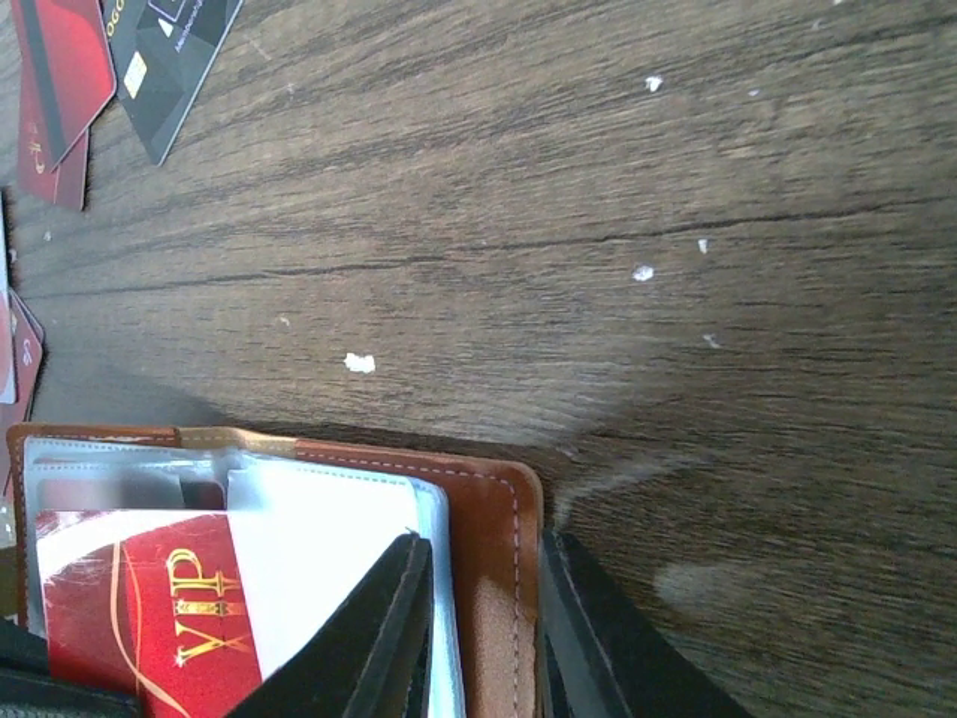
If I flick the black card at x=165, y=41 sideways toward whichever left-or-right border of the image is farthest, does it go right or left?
right

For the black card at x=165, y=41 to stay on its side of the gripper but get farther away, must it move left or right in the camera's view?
left

